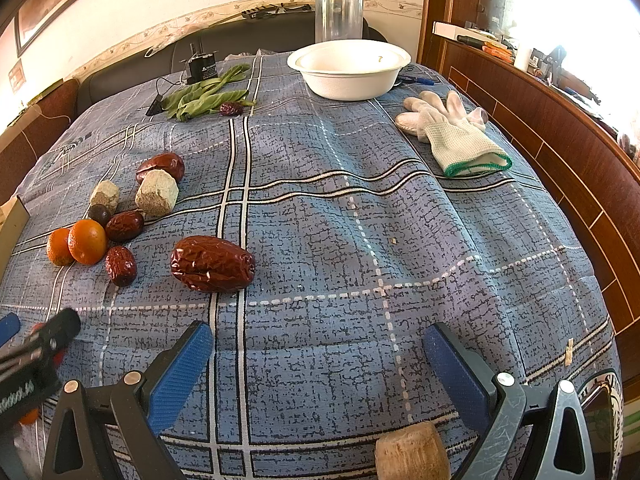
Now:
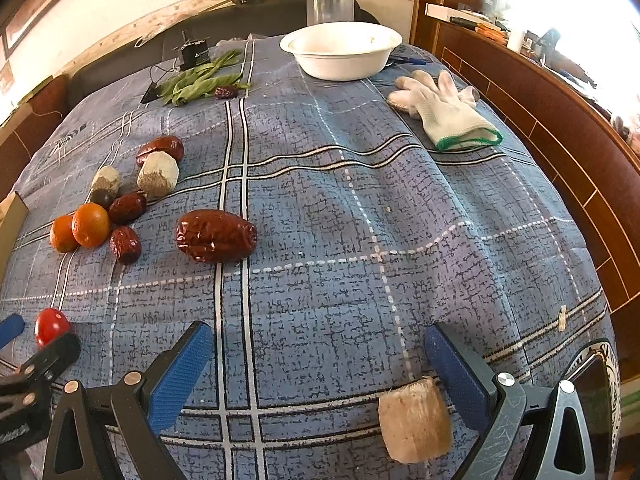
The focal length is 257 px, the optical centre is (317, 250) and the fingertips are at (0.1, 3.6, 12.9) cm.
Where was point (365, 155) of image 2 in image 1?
[371, 180]
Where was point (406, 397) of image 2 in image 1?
[404, 445]
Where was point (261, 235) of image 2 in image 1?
[260, 265]
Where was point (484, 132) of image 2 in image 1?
[493, 156]
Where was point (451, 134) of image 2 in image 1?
[461, 159]
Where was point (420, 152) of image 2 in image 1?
[428, 179]
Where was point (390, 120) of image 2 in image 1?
[398, 144]
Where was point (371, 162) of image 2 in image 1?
[377, 188]
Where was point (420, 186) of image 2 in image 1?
[428, 217]
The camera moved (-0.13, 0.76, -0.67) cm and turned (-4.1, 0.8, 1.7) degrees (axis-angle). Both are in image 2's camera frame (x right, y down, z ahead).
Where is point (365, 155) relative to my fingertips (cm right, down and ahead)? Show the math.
Same point in image 1: (371, 180)
Lens distortion: small
Without the rotation = (371, 180) rotated by (4.1, -0.8, -1.7) degrees = (366, 158)
Shift in y = 158 - 155 = 3 px, too small to triangulate
Depth by eye ≈ 17.3 cm
Right of the camera ≈ 3.4 cm
Down from the camera ≈ -6.8 cm
From the fingertips = (right, down, depth) - fingertips = (3.4, -6.8, 17.3) - (0.1, 3.6, 12.9) = (3.3, -10.4, 4.4) cm
Is that point where the fingertips would close? no
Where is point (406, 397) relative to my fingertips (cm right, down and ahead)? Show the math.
Same point in image 1: (404, 445)
Lens distortion: too large to triangulate
Depth by eye ≈ 8.0 cm
Right of the camera ≈ 3.3 cm
Down from the camera ≈ 5.5 cm
From the fingertips = (right, down, depth) - fingertips = (3.3, 5.5, 8.0) - (0.1, 3.6, 12.9) = (3.2, 1.9, -4.9) cm
Is that point where the fingertips would close? no
